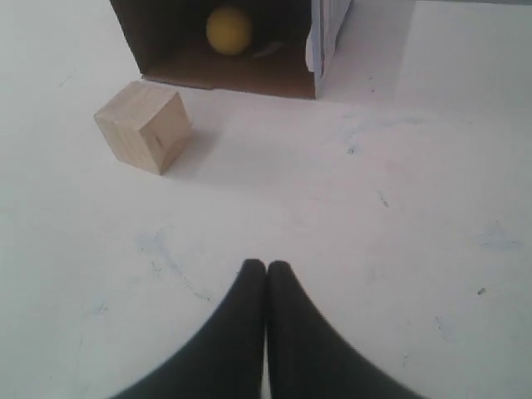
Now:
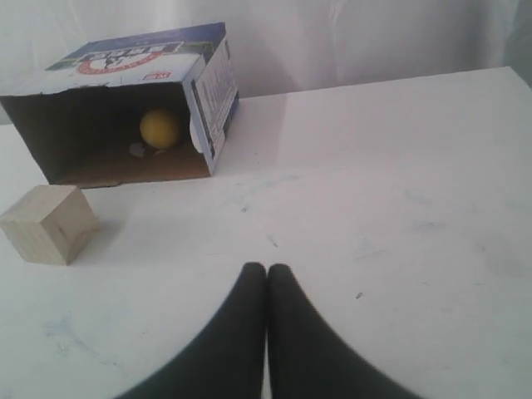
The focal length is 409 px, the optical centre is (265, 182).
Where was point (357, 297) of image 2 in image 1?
[479, 292]
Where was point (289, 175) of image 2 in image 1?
[409, 117]
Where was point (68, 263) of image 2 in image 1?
[162, 172]
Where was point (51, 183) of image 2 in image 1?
[143, 73]
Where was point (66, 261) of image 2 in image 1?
[160, 170]
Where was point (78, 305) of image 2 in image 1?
[171, 223]
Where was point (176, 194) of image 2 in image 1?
[275, 114]
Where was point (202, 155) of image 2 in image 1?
[312, 74]
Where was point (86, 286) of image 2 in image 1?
[179, 203]
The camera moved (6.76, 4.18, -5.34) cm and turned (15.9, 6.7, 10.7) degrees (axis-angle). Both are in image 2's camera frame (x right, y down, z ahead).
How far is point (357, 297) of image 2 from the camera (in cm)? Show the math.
In image 1: (479, 292)
Lens distortion: small
Without the rotation = (479, 292) rotated by (-15.9, -6.7, -10.7) degrees = (468, 374)
Parallax in x = 468 - 357 = 111 px
Pixels from centre = 468 - 265 = 203 px
Depth = (focal length * move right - pixels from centre * move ahead) / parallax = (409 * 6.76 - 203 * (-5.34)) / 111 = (2764.84 - (-1084.02)) / 111 = 3848.86 / 111 = 34.7 cm
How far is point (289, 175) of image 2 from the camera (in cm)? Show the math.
In image 1: (409, 117)
Lens distortion: small
Without the rotation = (409, 117) rotated by (-15.9, -6.7, -10.7) degrees = (352, 211)
Parallax in x = 352 - 289 = 63 px
Pixels from centre = 352 - 265 = 87 px
Depth = (focal length * move right - pixels from centre * move ahead) / parallax = (409 * 6.76 - 87 * (-5.34)) / 63 = (2764.84 - (-464.58)) / 63 = 3229.42 / 63 = 51.3 cm
